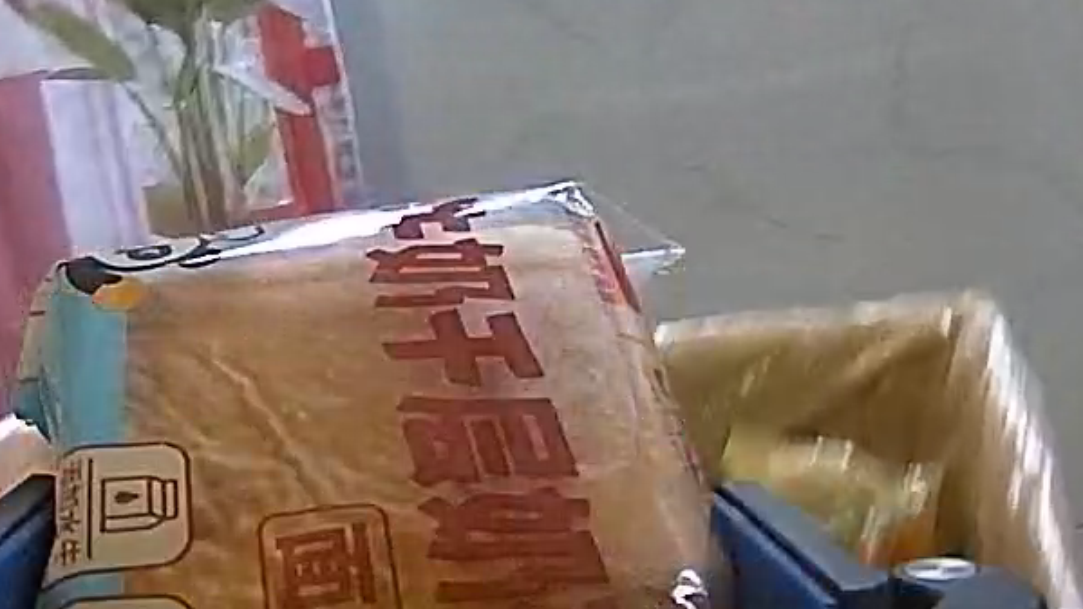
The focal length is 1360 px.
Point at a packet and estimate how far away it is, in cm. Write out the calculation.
Pixel: (380, 584)
Edges: (48, 580), (707, 506)
Size in the image = sqrt((707 - 48)**2 + (580 - 506)**2) = 663 px
Actual size ~ 6.2 cm
Distance from the camera = focal length * actual size / size in the image = 1360 * 6.2 / 663 = 12.7 cm
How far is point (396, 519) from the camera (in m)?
0.124
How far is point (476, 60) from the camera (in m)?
1.661
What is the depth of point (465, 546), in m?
0.121
